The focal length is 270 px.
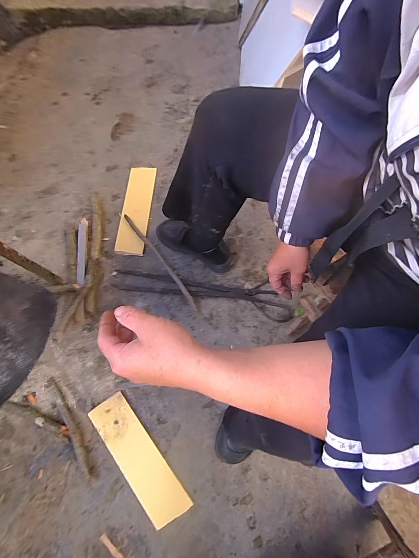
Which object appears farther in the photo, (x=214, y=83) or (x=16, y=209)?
(x=214, y=83)

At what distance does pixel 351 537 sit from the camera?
0.496m

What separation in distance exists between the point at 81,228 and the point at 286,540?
36.94 inches

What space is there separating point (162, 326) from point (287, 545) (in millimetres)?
603

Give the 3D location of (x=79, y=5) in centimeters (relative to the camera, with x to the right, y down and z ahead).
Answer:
(-54.1, -114.2, 131.2)

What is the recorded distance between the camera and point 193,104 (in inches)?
42.66

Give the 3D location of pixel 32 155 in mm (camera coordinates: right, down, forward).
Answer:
(-614, -422, 1045)

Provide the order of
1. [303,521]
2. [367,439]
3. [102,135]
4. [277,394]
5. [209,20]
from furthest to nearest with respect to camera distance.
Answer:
[209,20] → [102,135] → [303,521] → [277,394] → [367,439]

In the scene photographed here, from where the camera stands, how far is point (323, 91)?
28.9 centimetres

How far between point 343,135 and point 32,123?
47.86 inches

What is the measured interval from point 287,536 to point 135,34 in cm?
180.0

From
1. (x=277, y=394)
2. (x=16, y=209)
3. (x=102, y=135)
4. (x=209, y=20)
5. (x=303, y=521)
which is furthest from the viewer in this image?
(x=209, y=20)

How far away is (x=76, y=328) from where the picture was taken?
2.363 feet

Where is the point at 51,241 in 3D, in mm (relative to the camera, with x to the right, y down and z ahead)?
(-462, -103, 850)

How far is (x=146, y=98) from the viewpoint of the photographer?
1.115 metres

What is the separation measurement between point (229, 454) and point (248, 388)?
1.488 feet

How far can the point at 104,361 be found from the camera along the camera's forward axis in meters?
0.682

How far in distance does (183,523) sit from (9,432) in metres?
0.451

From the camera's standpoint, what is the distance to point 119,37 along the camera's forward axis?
4.190 ft

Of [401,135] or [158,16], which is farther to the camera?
[158,16]

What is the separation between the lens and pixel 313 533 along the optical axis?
500 millimetres

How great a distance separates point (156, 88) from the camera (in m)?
1.135

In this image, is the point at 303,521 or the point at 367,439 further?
the point at 303,521
